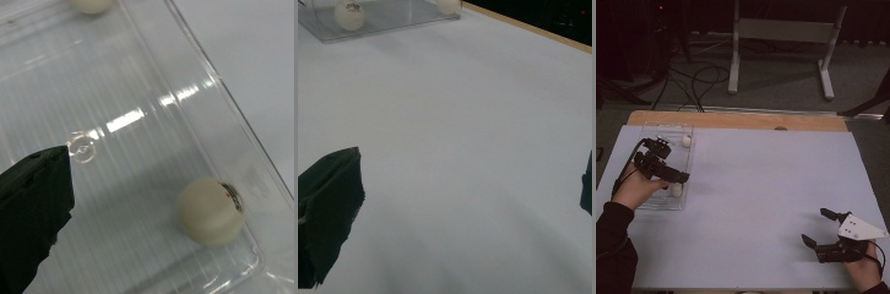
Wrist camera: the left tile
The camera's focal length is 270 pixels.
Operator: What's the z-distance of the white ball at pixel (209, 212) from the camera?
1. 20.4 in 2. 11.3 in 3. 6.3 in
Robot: 3
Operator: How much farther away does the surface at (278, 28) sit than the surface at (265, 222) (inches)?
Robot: 1.2 in.
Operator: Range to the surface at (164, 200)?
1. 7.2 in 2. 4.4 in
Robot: 1
